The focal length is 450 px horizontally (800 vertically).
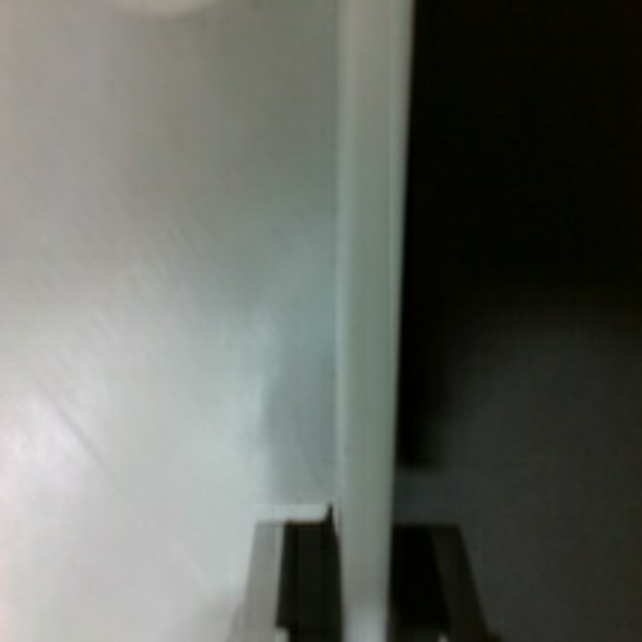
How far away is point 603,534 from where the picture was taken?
10.2cm

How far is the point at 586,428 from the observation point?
3.84 inches

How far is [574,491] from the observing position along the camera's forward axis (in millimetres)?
101

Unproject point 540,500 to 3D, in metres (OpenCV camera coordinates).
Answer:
(0.048, 0.023, 0.102)

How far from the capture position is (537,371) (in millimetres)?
96

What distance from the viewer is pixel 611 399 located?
0.095m

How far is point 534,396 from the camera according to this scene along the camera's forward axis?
0.097 meters

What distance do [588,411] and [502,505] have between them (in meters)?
0.021

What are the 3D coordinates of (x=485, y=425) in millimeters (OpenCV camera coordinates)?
(35, 14, 100)

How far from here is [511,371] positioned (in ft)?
0.317

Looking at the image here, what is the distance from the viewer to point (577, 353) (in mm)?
94

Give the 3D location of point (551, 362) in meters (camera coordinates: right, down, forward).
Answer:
(0.047, 0.005, 0.095)

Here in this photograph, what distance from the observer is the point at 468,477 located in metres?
0.103
